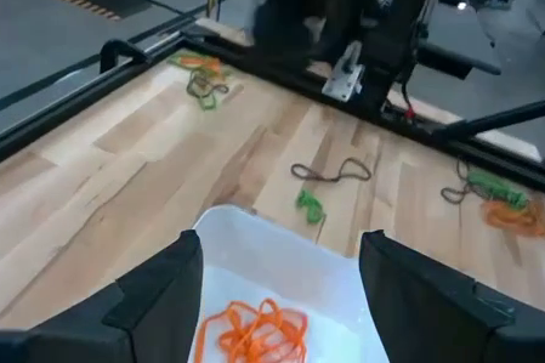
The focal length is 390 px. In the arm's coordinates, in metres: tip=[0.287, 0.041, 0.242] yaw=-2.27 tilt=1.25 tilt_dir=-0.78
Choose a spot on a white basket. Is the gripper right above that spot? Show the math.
White basket: at (264, 262)
Spot straight below the gripper: below the picture
Offset right in the picture ≈ 0.057 m
Offset up in the picture ≈ 0.170 m
Picture right, in the arm's axes = (cos(yaw), sin(yaw)) = (cos(-2.27), sin(-2.27)) = (-0.644, -0.765)
Picture up, in the arm's axes = (-sin(yaw), cos(yaw)) = (0.765, -0.644)
Move = offset right × picture right + offset up × picture up = 0.057 × (-0.644, -0.765) + 0.170 × (0.765, -0.644) = (0.093, -0.153) m
Goal = tip + move = (0.287, 0.041) + (0.093, -0.153) = (0.380, -0.112) m
Length of the move = √(0.093² + (-0.153)²) = 0.179 m
Lined up (within 0.02 m)? 0.179 ≥ 0.02, so no
